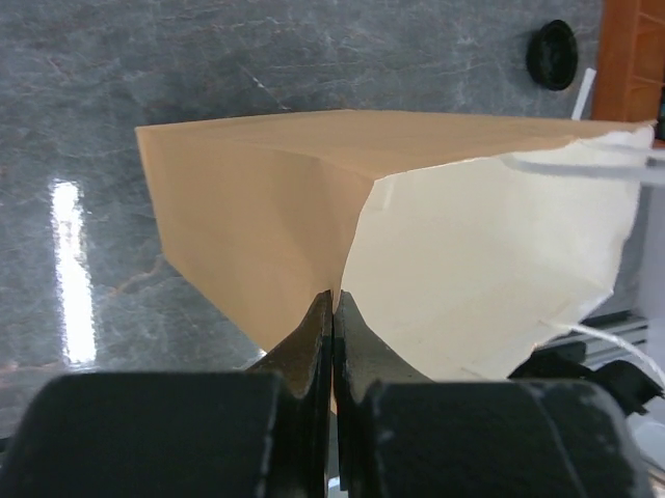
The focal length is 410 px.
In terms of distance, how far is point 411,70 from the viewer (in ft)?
1.55

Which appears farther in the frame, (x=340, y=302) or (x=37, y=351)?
(x=37, y=351)

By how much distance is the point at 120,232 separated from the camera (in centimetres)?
36.2

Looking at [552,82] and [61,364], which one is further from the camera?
[552,82]

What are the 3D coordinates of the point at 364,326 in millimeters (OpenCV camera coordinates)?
(7, 20, 108)

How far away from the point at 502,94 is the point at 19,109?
1.737ft

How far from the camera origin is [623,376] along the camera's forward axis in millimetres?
543

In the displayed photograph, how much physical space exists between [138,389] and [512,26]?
2.086 ft

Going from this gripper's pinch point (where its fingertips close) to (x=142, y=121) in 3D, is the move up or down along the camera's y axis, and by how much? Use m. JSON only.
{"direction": "up", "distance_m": 0.133}

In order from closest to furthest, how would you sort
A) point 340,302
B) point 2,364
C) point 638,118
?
1. point 340,302
2. point 2,364
3. point 638,118

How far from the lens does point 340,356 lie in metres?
0.09

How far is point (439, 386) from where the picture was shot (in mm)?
34

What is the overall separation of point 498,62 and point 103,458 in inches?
23.92

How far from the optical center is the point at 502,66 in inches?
21.03

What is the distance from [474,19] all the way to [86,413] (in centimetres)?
59.0

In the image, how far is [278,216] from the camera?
15.7 centimetres

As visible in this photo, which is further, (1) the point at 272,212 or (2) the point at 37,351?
(2) the point at 37,351

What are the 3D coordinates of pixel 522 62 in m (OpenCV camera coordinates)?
(0.249, -0.256, 0.548)

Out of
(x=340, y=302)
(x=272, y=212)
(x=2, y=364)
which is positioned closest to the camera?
(x=340, y=302)

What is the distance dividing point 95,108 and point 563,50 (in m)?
0.59

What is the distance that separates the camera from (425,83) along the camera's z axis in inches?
19.05

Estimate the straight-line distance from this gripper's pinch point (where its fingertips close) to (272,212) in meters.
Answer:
0.04

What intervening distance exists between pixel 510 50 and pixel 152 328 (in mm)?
551

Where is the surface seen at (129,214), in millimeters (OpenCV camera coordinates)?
(-188, -33, 363)

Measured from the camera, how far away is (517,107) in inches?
21.90

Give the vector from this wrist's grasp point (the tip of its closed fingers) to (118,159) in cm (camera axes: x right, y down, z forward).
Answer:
(-19.0, -9.9, 20.4)

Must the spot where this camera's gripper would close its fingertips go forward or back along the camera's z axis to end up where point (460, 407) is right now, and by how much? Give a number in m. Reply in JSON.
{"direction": "back", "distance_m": 0.117}
